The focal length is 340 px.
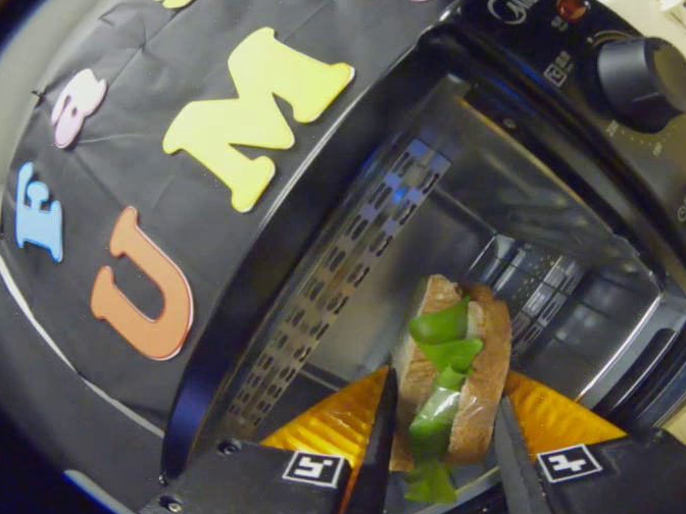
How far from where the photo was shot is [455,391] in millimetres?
100

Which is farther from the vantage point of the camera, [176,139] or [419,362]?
[176,139]

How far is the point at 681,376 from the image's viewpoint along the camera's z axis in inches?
2.65

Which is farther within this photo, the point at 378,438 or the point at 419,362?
the point at 419,362

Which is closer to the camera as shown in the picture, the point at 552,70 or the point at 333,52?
the point at 552,70

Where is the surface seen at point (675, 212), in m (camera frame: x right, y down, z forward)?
(0.101, -0.015, 0.060)

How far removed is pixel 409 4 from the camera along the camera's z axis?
42.7 centimetres

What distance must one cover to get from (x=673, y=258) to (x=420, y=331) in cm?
10.1

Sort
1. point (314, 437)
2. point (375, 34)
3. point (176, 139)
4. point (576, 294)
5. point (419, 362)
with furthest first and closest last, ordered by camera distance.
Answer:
point (176, 139), point (375, 34), point (576, 294), point (419, 362), point (314, 437)

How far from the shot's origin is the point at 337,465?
0.208 ft

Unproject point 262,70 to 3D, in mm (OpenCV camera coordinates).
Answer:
(-175, -383, 507)

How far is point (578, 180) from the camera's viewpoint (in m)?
0.076

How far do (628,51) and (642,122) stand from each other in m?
0.025

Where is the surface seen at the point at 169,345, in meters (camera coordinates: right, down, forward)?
(-0.371, 0.205, 0.587)

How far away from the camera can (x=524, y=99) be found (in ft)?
0.218

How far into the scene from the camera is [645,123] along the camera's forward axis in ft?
0.179

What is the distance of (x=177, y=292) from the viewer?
1.934 ft

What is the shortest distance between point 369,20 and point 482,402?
2.148 ft

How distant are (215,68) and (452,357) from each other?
27.32 inches

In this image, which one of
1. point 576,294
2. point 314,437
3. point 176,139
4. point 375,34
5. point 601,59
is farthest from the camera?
point 176,139

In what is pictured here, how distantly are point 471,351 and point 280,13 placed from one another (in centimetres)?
72.0

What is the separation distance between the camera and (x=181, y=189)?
0.574 meters
